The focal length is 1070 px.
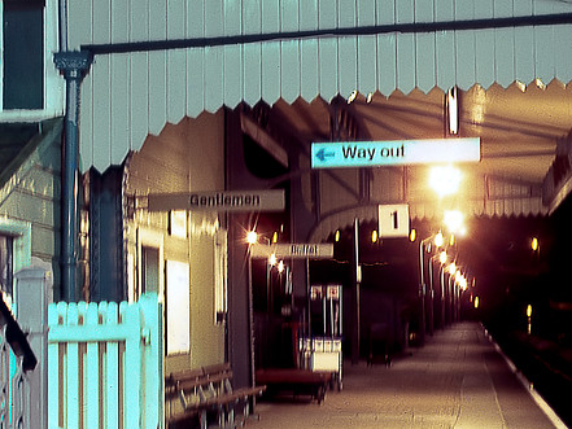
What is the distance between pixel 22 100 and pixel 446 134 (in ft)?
16.9

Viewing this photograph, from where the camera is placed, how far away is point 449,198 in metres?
23.9

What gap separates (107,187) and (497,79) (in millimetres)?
4109

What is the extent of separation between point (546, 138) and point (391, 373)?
9192 mm

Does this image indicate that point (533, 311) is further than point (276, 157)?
Yes

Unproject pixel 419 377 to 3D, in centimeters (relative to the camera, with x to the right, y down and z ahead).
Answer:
(311, 381, 2498)

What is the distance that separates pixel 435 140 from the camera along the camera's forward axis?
34.4 feet

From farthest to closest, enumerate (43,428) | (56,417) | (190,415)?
1. (190,415)
2. (56,417)
3. (43,428)

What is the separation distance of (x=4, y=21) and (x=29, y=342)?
20.7 ft

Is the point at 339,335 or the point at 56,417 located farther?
the point at 339,335

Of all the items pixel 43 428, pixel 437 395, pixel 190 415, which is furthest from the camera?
pixel 437 395

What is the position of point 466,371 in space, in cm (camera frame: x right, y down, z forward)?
(465, 405, 2774)

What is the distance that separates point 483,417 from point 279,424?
2.96m

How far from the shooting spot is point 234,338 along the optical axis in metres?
16.4

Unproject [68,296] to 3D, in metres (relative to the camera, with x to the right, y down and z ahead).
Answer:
(-2.19, 0.82, 10.64)

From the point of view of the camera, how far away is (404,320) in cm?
4439

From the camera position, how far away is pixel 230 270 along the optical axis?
54.5ft

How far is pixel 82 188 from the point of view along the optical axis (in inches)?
430

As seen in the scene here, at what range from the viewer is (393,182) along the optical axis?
80.4 ft

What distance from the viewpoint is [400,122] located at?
19.0 meters

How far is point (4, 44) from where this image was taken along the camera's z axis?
1139 centimetres

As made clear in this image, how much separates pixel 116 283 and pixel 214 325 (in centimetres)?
481

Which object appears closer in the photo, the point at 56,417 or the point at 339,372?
the point at 56,417
